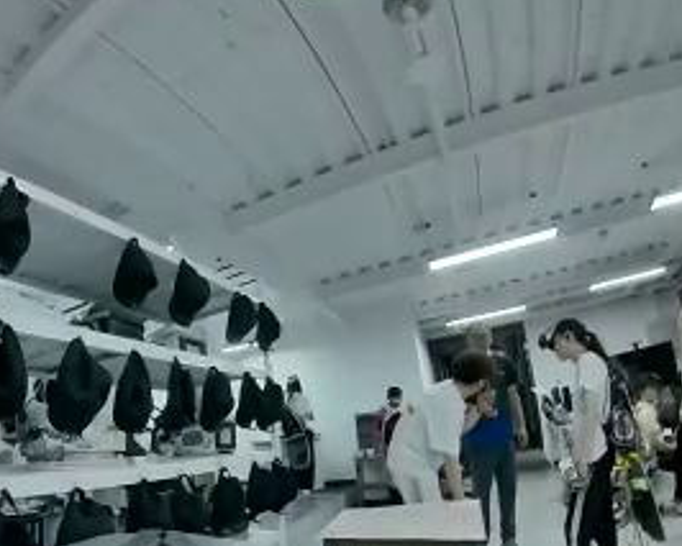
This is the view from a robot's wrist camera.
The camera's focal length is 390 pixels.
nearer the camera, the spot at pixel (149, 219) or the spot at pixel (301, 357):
The spot at pixel (149, 219)
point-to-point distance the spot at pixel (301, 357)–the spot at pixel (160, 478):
4.5 metres
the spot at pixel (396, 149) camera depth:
2.8 metres
